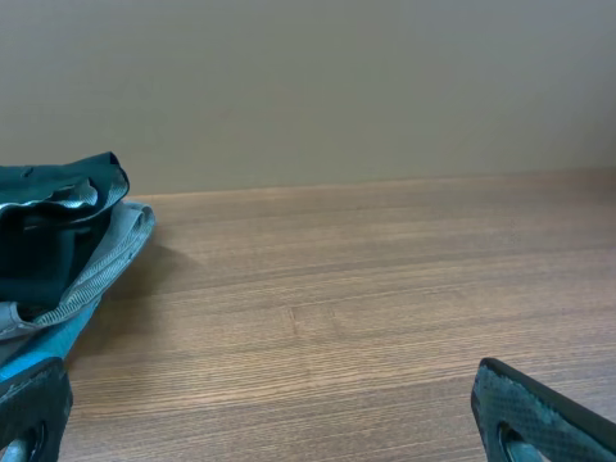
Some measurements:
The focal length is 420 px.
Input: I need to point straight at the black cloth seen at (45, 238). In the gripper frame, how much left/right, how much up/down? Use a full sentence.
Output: The sideways and vertical offset from the gripper's axis to the black cloth seen at (45, 238) is 15.1 cm left and 5.1 cm down.
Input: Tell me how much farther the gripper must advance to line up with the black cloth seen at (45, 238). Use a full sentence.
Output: The forward distance from the fingertips along the tool axis to the black cloth seen at (45, 238) is 17.2 cm.
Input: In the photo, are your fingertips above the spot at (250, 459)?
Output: Yes.
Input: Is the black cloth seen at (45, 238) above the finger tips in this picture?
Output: Yes.
